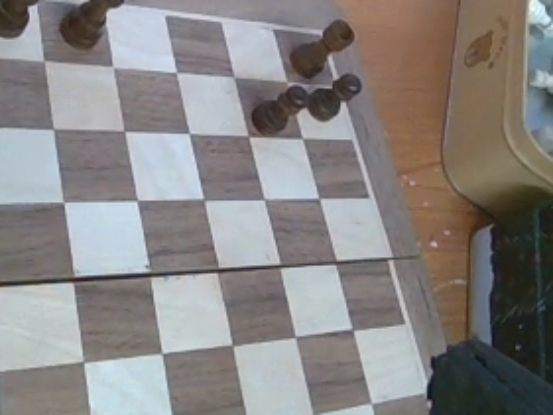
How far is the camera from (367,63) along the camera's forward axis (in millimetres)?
450

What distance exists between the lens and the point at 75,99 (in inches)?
11.69

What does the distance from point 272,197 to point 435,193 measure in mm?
137

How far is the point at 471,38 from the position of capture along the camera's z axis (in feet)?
1.617

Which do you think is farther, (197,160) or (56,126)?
(197,160)

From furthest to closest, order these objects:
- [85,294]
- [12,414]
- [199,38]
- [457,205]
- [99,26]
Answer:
1. [457,205]
2. [199,38]
3. [99,26]
4. [85,294]
5. [12,414]

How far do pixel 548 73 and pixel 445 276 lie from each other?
0.187 meters

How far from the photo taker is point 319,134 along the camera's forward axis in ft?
1.215

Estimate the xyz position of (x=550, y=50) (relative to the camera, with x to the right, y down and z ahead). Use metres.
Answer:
(0.191, -0.112, 0.561)

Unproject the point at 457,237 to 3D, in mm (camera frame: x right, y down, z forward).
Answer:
(97, 15, 441)

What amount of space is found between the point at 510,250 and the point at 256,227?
0.156 meters

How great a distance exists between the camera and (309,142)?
1.195 feet

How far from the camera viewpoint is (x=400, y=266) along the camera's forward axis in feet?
1.214

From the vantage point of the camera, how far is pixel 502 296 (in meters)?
0.410

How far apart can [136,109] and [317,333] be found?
0.387 ft

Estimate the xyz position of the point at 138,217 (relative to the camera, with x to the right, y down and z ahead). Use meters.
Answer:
(-0.053, 0.004, 0.296)

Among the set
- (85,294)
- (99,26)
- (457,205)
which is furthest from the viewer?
(457,205)

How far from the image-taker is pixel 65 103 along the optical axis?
29.4 centimetres

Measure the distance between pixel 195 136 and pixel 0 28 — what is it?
0.092 m

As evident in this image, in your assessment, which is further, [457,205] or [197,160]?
[457,205]

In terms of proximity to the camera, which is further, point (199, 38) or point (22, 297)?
point (199, 38)

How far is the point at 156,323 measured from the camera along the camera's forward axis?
28.6cm

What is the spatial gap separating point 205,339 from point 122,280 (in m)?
0.039
